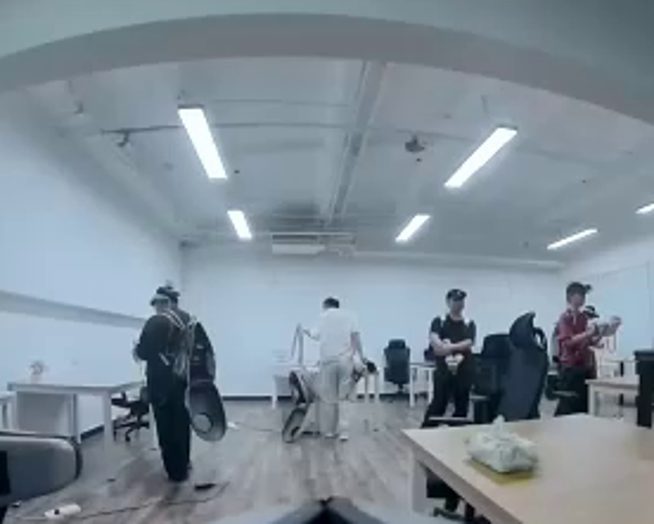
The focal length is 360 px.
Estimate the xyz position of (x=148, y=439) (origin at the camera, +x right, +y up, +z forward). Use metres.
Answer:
(-2.127, -2.017, 3.596)

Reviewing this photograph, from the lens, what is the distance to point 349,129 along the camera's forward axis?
13.005ft

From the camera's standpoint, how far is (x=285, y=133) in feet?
13.825

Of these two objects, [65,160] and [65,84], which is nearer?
[65,84]

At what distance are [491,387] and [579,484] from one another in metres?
1.854

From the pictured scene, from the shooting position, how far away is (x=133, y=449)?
317.4cm

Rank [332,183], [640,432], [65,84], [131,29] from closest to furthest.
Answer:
[640,432] → [131,29] → [65,84] → [332,183]

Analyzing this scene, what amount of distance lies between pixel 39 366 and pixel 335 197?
458.0 cm

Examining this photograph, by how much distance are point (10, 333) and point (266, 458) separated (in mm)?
2620

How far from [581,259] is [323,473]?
20.010 feet

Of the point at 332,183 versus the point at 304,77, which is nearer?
the point at 304,77

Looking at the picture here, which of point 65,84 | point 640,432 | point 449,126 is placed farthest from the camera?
point 449,126

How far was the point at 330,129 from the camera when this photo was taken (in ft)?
13.409

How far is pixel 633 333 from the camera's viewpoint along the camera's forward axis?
185.48 inches

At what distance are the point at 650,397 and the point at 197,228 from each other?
21.102ft

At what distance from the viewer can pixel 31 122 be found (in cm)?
278.8

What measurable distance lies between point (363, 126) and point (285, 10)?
9.529 ft

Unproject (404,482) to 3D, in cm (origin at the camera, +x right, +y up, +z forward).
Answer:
(60.2, -168.0, 238.6)

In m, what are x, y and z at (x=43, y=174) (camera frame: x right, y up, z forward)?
(-2.745, 0.956, 3.021)

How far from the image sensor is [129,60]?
131.6cm

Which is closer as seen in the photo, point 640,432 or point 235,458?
point 640,432

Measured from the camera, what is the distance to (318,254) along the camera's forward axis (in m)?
6.321

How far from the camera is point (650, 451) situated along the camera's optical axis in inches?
26.35
